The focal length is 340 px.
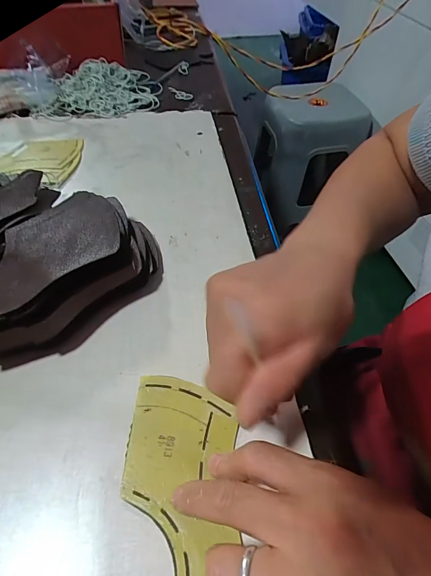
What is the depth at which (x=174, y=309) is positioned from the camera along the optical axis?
0.296 metres

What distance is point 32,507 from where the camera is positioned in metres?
0.203

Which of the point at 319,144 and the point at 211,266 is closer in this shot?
the point at 211,266

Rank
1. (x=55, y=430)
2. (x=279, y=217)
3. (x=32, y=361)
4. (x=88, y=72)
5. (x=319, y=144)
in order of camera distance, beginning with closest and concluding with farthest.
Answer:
(x=55, y=430) → (x=32, y=361) → (x=88, y=72) → (x=319, y=144) → (x=279, y=217)

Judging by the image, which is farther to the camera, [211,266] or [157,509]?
[211,266]

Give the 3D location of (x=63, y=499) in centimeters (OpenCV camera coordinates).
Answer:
(-9.1, 12.7, 20.5)

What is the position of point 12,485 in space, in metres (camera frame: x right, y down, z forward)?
(-0.125, 0.121, 0.210)

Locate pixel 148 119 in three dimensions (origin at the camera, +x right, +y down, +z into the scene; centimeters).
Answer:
(-9.6, -24.3, 49.6)

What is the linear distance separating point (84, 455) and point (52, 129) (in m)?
0.443

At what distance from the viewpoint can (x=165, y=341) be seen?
0.910 ft

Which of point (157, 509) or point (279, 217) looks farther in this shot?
point (279, 217)

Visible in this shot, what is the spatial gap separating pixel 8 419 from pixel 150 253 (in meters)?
0.165

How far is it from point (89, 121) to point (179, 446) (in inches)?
18.19

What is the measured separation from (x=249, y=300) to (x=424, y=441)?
0.394 feet

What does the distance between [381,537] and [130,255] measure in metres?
0.243

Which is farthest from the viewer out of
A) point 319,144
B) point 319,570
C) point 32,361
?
point 319,144

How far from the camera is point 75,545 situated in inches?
7.61

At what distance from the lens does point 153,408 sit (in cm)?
23.7

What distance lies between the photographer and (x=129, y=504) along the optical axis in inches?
8.06

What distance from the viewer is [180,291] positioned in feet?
1.008

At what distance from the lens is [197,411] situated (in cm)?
23.7

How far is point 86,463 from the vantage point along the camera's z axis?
0.713ft

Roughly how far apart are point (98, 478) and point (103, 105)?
497mm
